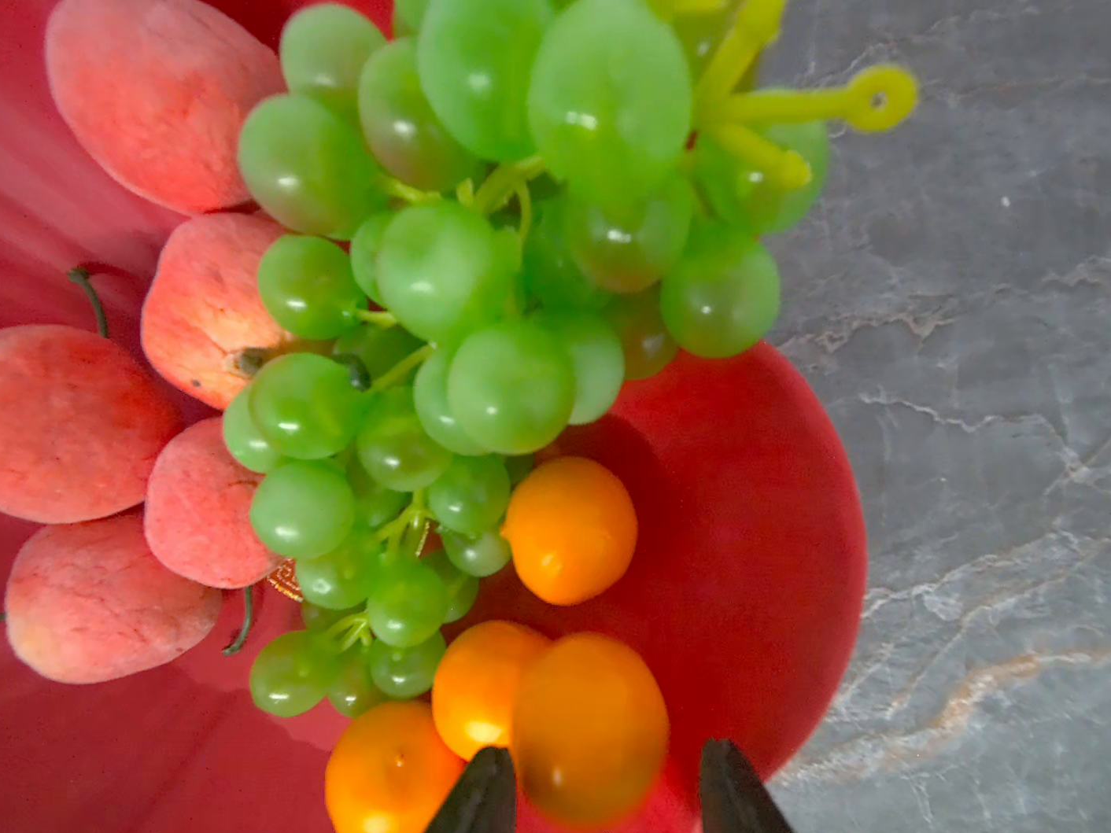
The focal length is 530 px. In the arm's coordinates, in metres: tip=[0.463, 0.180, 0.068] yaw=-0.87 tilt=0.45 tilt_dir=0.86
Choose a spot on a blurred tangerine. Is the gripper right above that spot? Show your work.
Blurred tangerine: at (590, 727)
Where the gripper would land: (610, 772)
Offset right in the image ~ -0.004 m
Offset up in the image ~ 0.008 m
Image right, in the arm's axes = (cos(yaw), sin(yaw)) = (cos(-0.87), sin(-0.87)) = (0.645, -0.764)
Image up, in the arm's axes = (-sin(yaw), cos(yaw)) = (0.764, 0.645)
Move = offset right * image right + offset up * image up = -0.004 * (0.645, -0.764) + 0.008 * (0.764, 0.645) = (0.004, 0.008) m
Goal = tip + move = (0.463, 0.180) + (0.004, 0.008) = (0.467, 0.188) m
Length of the move = sqrt(0.004**2 + 0.008**2) = 0.009 m
Lined up (within 0.02 m)? 0.009 < 0.02, so yes
